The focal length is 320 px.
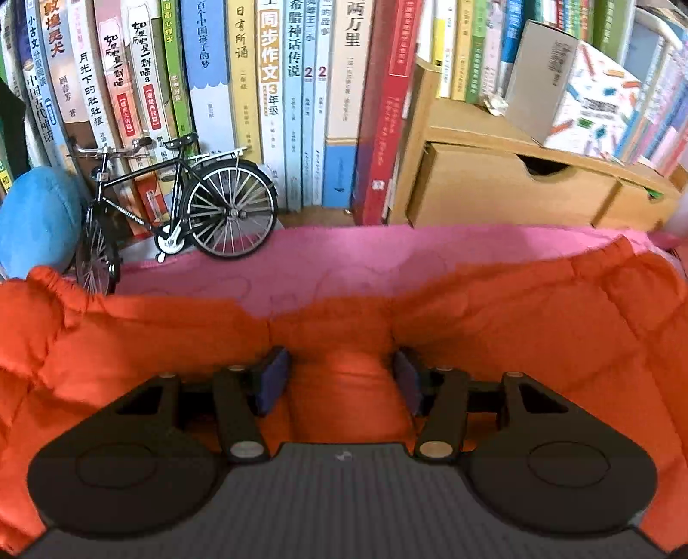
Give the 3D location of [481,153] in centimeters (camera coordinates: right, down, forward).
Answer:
(9.5, -8.6, 19.4)

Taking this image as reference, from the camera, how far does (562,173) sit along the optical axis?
21.7 centimetres

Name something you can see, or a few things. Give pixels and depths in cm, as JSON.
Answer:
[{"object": "pink cover", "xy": [344, 258], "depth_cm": 21.9}]

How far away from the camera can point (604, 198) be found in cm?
24.6

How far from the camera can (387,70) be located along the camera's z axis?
0.145 meters

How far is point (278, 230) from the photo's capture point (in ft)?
0.755

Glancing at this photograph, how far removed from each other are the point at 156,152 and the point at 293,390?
0.189 m

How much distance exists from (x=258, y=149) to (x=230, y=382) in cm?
17.4

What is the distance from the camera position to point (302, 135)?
19.9 centimetres

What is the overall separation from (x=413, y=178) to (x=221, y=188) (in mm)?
133

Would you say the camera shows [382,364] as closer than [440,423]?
No

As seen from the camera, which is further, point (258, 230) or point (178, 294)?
point (258, 230)

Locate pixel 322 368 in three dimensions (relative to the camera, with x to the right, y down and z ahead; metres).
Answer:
(-0.009, 0.037, 0.129)

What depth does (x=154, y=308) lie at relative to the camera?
137mm

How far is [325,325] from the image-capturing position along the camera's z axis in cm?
14.2

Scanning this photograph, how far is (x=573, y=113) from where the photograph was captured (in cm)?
17.5

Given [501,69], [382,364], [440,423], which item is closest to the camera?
[440,423]

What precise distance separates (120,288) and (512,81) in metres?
0.313
